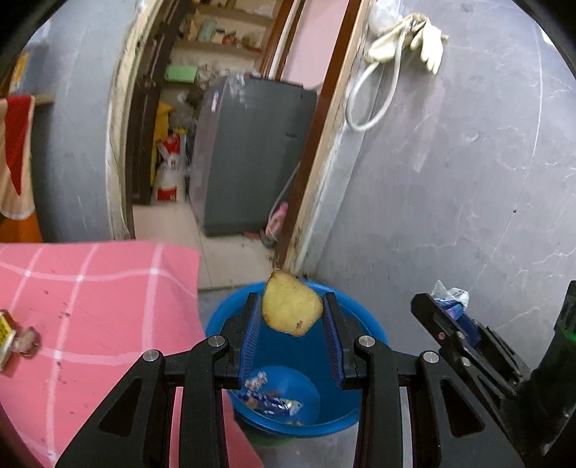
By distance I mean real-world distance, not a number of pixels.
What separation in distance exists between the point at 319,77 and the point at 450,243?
1069 millimetres

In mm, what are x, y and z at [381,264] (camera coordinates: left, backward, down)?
(-318, -719, 76)

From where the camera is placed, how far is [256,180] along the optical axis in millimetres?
1086

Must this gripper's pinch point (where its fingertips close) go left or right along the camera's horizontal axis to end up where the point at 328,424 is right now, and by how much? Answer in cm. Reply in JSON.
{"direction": "right", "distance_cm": 4.5}

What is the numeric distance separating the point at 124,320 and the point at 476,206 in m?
0.706

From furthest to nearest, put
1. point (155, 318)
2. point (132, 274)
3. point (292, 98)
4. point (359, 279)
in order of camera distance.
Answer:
point (292, 98) > point (359, 279) > point (132, 274) > point (155, 318)

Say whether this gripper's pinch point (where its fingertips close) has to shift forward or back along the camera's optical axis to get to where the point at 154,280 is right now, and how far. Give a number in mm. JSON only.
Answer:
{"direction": "forward", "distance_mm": 65}

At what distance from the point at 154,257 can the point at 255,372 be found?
382 mm

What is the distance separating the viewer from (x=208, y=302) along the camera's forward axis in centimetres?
79.6

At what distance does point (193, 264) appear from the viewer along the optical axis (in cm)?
26.5

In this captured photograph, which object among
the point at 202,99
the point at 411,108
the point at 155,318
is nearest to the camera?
the point at 155,318

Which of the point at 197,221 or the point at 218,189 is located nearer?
the point at 218,189

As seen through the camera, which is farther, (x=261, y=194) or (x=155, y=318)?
(x=261, y=194)

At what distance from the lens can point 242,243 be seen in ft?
3.896

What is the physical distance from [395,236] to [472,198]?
290 millimetres

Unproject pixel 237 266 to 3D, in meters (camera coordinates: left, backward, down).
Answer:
(0.245, -1.026, 0.111)

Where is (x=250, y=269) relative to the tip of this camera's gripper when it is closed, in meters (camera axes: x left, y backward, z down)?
(0.186, -0.903, 0.092)

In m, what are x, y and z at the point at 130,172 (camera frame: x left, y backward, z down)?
(0.527, -0.567, -0.234)

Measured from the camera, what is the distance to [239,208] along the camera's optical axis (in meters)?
1.133

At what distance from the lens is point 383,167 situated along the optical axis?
681 mm

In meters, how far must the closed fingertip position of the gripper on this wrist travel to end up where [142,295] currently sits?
0.149

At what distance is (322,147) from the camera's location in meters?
0.754

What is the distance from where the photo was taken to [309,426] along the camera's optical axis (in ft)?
0.597

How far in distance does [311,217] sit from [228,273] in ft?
1.460

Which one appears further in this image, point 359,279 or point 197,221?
point 197,221

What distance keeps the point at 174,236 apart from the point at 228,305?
0.941m

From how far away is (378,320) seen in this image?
2.362 ft
